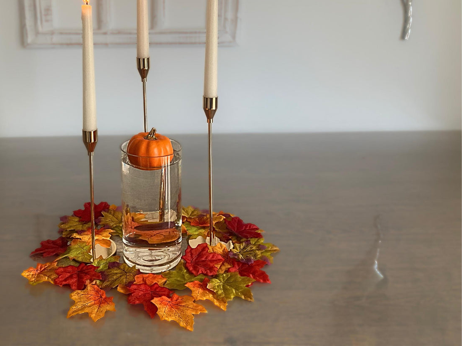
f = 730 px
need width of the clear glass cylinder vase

0.3 feet.

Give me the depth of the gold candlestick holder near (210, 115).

4.1 feet.

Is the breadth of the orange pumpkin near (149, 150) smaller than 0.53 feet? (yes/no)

Yes.

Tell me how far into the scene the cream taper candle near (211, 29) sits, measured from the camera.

3.9 feet.

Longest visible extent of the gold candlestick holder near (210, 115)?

0.8 feet.

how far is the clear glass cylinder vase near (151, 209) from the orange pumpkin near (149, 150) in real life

0.3 feet.

